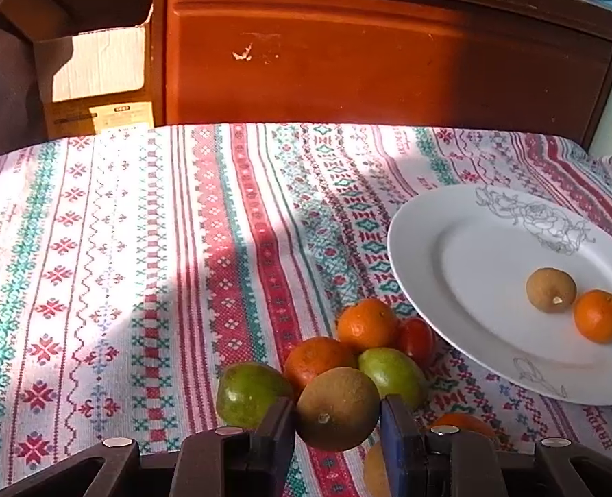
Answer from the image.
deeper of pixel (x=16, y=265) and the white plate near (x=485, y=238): white plate near (x=485, y=238)
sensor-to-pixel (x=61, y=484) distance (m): 0.079
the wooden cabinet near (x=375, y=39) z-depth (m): 0.406
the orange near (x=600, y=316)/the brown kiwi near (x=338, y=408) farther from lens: orange
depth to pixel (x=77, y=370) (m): 0.222
